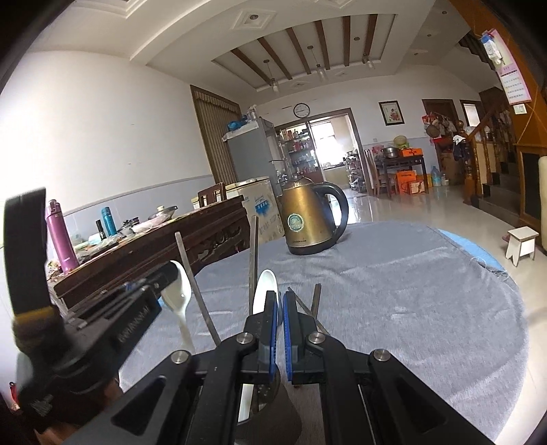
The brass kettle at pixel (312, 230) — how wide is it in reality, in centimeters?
19.5
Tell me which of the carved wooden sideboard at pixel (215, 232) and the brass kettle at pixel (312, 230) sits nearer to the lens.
brass kettle
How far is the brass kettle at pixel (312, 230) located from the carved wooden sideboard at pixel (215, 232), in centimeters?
46.9
